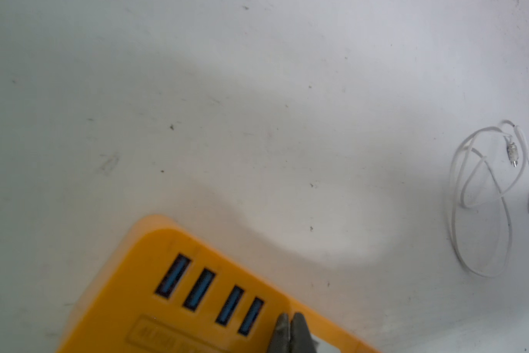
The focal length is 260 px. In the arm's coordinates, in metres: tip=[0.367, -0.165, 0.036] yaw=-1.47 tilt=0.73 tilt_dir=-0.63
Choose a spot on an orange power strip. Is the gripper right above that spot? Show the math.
Orange power strip: pixel (150, 344)
Where the gripper would land: (261, 299)
Offset right in the picture ~ -0.047 m
Offset up in the picture ~ 0.009 m, after correcting for the viewing angle (in raw pixels, the point is below the landing spot)
Picture right, in the arm's axes = (cos(yaw), sin(yaw)) = (cos(-1.47), sin(-1.47)) = (0.101, -0.995)
Picture up, in the arm's axes = (-sin(yaw), cos(yaw)) = (0.995, 0.101)
Move = offset right * picture right + offset up * picture up = -0.047 * (0.101, -0.995) + 0.009 * (0.995, 0.101) = (0.004, 0.048) m
Goal = tip + move = (0.367, -0.165) + (0.004, 0.048) = (0.371, -0.117) m
Distance to move = sqrt(0.004**2 + 0.048**2) = 0.048 m
Lined up (within 0.02 m)? 0.048 >= 0.02, so no
